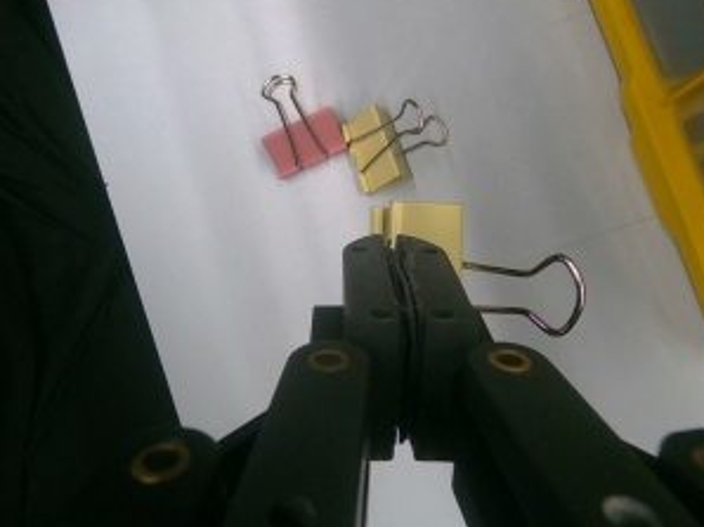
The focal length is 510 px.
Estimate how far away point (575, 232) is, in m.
0.281
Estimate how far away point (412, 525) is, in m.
0.286
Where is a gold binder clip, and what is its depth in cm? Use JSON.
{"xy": [372, 135], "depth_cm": 27.5}
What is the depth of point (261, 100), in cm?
29.9
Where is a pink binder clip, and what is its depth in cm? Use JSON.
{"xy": [305, 142], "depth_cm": 28.1}
